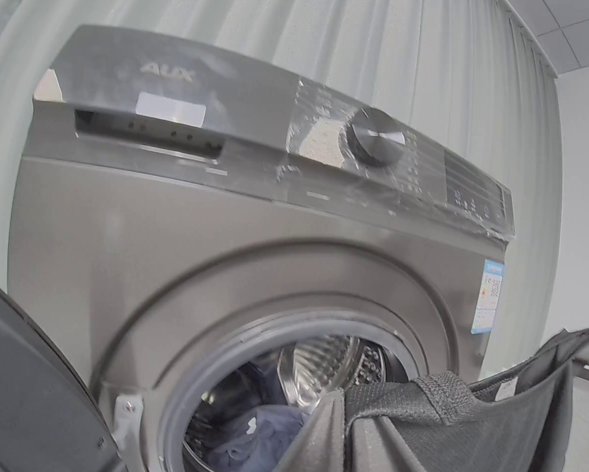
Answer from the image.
Looking through the camera, the surface at x=519, y=154 is about 124.9 cm away.
Comparing the surface at x=295, y=91 and the surface at x=469, y=293, the more distant object is the surface at x=469, y=293.
The z-distance from the camera to the surface at x=284, y=189 is 20.9 cm.
Looking through the camera, the surface at x=551, y=295 is about 153.3 cm away.
Seen from the camera, the surface at x=383, y=314 lies at a depth of 26.2 cm.
